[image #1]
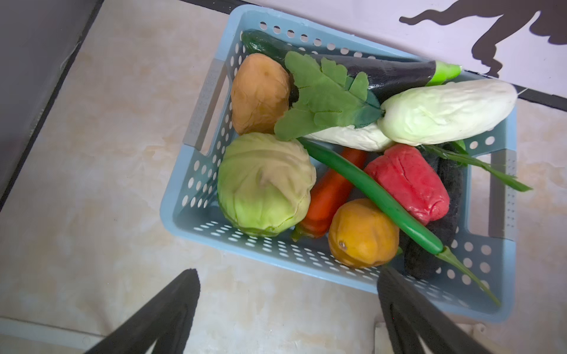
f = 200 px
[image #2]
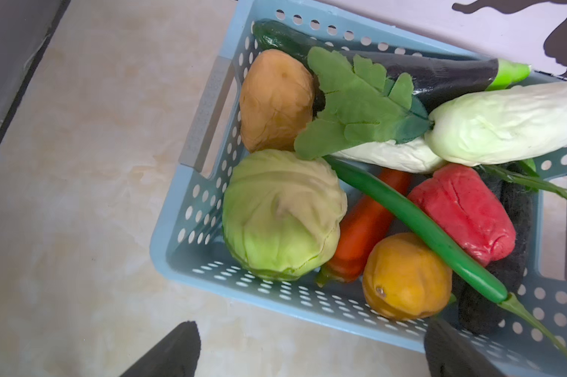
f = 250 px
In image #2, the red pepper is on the right.
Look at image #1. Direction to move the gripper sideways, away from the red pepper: left.
